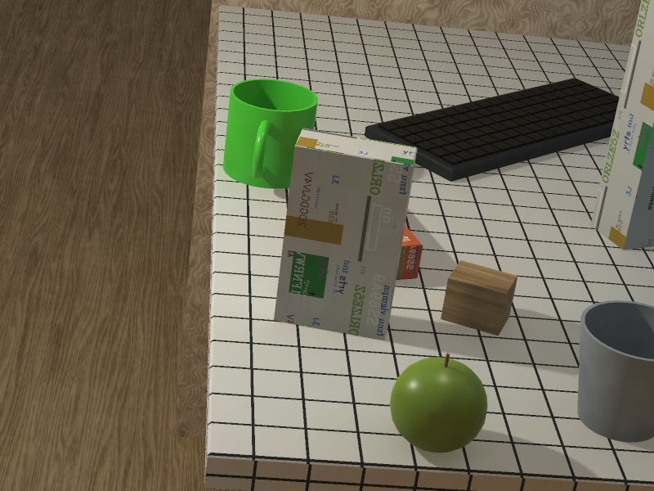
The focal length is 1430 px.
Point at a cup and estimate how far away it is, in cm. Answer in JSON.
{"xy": [615, 373], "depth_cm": 103.1}
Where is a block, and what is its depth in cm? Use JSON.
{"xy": [479, 297], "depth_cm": 117.5}
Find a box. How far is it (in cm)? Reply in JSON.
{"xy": [343, 232], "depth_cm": 111.7}
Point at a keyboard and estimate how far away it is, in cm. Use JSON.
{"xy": [503, 128], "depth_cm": 156.6}
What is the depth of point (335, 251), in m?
1.125
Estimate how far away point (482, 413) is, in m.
1.000
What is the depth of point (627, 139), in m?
1.339
